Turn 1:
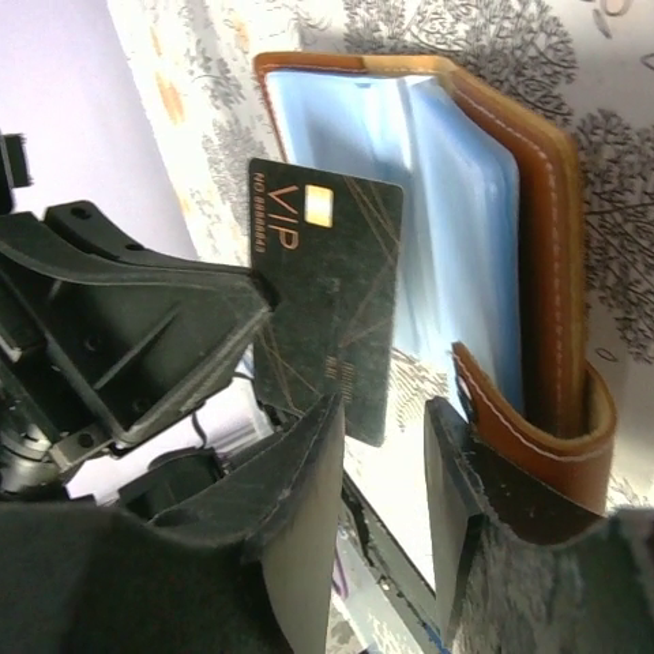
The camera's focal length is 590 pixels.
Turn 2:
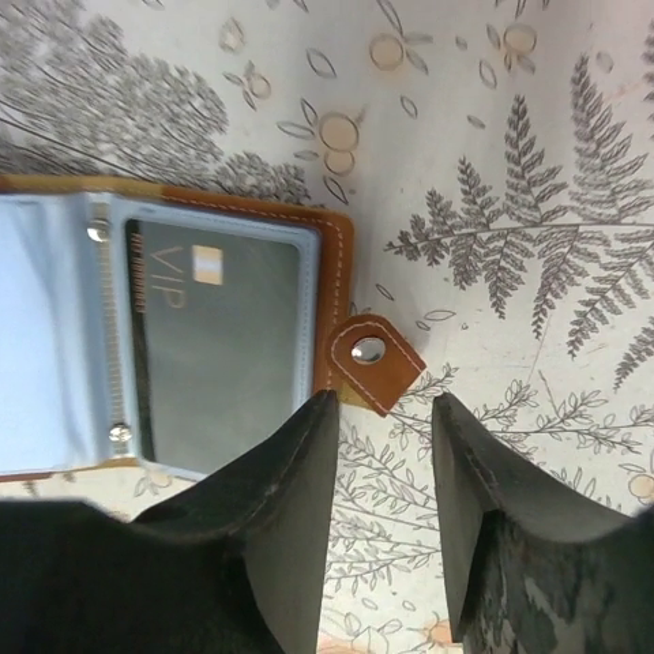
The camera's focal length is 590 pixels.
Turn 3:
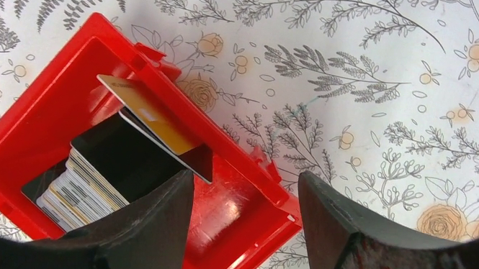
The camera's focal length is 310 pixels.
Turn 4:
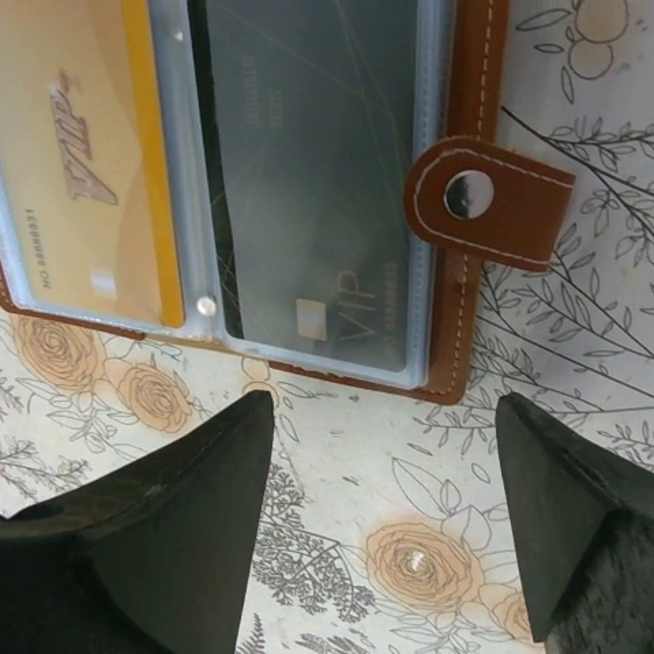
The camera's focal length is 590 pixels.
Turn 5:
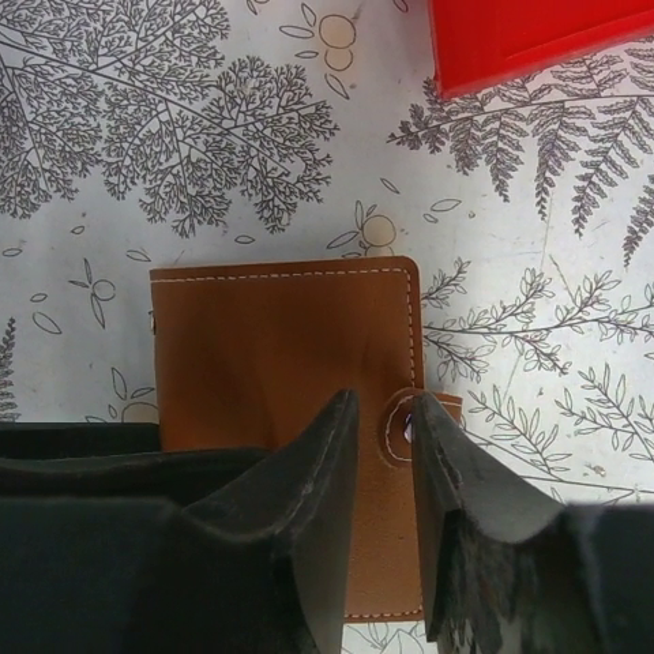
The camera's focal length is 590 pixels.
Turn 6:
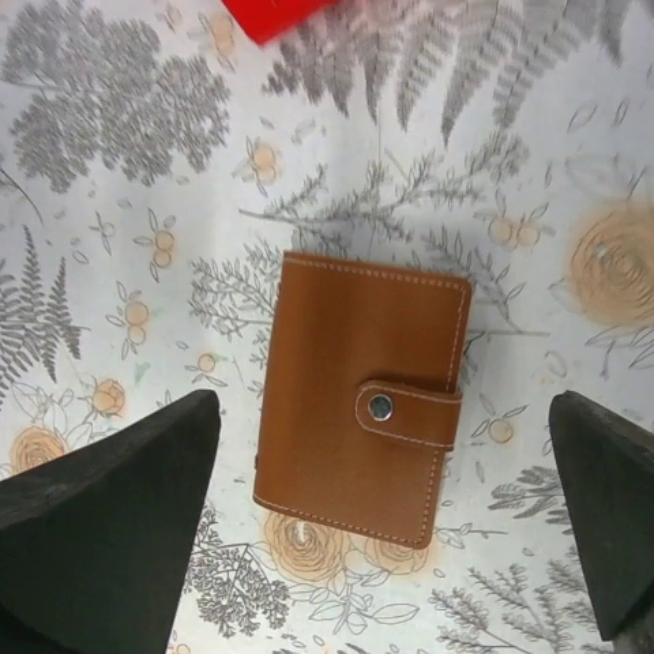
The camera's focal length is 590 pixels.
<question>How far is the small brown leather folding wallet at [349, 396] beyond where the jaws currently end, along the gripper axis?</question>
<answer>45 millimeters</answer>
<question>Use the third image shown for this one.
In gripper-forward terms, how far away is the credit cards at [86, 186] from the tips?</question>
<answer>10 millimeters</answer>
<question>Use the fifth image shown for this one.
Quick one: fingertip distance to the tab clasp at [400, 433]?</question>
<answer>16 millimeters</answer>
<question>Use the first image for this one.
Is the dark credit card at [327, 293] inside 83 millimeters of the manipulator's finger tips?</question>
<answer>yes</answer>
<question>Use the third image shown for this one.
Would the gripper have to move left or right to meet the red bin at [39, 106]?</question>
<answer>left</answer>
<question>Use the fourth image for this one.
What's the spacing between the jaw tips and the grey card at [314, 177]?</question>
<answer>58 millimeters</answer>
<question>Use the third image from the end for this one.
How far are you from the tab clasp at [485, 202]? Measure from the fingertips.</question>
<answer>62 millimeters</answer>
